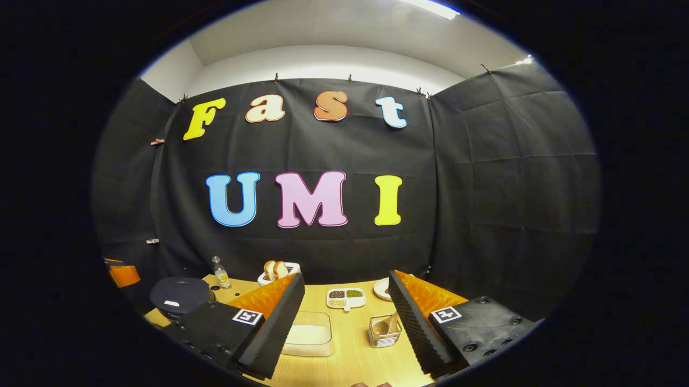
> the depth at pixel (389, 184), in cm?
around 94.2 cm
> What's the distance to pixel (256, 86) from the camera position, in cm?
around 77.8 cm
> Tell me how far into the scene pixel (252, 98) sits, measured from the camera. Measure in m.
around 0.772 m
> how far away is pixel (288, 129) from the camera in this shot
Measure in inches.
around 32.9 in
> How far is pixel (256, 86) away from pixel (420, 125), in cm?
around 117.5 cm
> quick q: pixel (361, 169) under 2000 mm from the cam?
yes
